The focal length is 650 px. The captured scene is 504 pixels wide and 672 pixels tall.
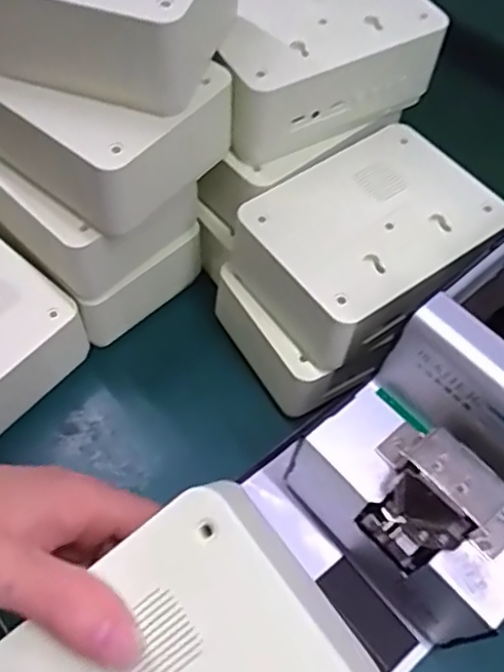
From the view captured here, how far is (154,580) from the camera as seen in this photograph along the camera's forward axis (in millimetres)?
235

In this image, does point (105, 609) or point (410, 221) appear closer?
point (105, 609)

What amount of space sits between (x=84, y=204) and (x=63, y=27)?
92 millimetres

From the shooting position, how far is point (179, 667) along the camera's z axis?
229 mm

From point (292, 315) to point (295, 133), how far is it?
4.38 inches

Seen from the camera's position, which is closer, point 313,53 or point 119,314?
point 313,53

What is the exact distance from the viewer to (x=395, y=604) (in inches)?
15.32

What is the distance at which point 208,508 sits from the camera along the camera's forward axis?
9.35 inches

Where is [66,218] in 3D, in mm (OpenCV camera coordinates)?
(-110, -70, 373)

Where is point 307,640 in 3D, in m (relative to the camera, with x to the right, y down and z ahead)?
(0.018, 0.103, 0.225)

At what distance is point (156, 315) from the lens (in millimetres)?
476

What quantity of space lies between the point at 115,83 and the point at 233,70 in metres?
0.067

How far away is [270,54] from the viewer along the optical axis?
1.219ft

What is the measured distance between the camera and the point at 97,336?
44.6cm

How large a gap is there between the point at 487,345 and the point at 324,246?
109mm

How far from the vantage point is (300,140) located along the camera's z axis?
404mm

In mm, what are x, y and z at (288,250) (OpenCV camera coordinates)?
(20, -49, 377)

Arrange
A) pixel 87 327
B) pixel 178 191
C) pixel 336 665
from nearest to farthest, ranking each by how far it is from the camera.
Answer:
pixel 336 665, pixel 178 191, pixel 87 327

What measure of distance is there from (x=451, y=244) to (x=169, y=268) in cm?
18.3

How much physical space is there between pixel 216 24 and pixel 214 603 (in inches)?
11.46

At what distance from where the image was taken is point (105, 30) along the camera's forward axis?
0.984 feet

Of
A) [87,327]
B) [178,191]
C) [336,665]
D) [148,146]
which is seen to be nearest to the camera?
[336,665]

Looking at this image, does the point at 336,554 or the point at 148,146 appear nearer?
the point at 148,146
